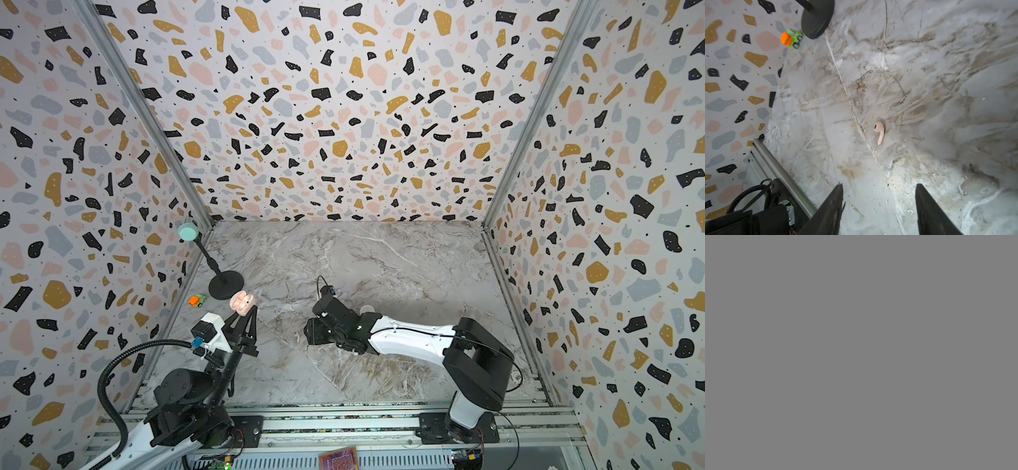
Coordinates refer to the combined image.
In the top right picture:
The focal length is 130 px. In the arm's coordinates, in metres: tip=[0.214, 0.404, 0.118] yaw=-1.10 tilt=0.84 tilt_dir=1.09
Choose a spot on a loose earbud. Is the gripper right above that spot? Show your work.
Loose earbud: pixel (880, 126)
Going straight down, the gripper lands at: (917, 168)
Offset right in the picture ≈ -0.050 m
Offset up in the picture ≈ 0.054 m
Picture right, in the arm's axes = (cos(yaw), sin(yaw)) = (cos(-1.10), sin(-1.10)) = (0.454, -0.891)
Picture up, in the arm's axes = (-sin(yaw), cos(yaw)) = (0.891, 0.454)
Move = offset right × picture right + offset up × picture up = -0.050 × (0.454, -0.891) + 0.054 × (0.891, 0.454) = (0.025, 0.069) m
Goal = tip + move = (0.214, 0.404) + (0.025, 0.069) = (0.239, 0.473) m
Length of the move = √(0.025² + 0.069²) = 0.073 m
Lined up (within 0.02 m)? 0.073 ≥ 0.02, so no
